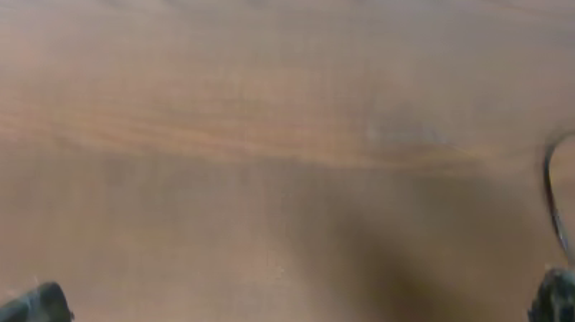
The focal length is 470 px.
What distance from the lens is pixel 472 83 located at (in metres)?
0.493

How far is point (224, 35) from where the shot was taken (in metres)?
0.541

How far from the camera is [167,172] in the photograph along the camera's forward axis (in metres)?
0.435

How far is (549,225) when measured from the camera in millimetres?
397

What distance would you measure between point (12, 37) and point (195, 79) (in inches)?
9.34

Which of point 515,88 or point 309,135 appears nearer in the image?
point 309,135

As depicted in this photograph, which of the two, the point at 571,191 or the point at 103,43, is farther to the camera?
the point at 103,43

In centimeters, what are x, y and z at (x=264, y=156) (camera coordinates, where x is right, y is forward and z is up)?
(-2.2, 44.3, 0.4)

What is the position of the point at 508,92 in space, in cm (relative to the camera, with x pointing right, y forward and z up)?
(23.2, 48.5, 7.2)

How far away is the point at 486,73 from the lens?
50.1 centimetres

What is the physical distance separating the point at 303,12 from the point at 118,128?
0.851 feet

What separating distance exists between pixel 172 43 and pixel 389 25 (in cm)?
25.5

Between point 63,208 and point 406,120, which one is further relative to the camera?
point 406,120

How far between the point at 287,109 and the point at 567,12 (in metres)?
0.374

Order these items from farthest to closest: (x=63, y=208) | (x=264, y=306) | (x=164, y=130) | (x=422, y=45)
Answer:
(x=422, y=45) > (x=164, y=130) > (x=63, y=208) > (x=264, y=306)

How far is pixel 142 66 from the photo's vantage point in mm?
514

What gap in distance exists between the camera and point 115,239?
1.300 ft

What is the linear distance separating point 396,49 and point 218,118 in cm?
21.7

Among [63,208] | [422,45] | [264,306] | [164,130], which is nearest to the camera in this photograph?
[264,306]

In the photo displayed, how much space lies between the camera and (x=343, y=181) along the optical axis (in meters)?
0.427

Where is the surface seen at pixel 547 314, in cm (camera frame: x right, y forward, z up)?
(4.7, 8.3, -2.8)

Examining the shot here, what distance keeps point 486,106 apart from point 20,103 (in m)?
0.484

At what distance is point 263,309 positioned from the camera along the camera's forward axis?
14.22 inches
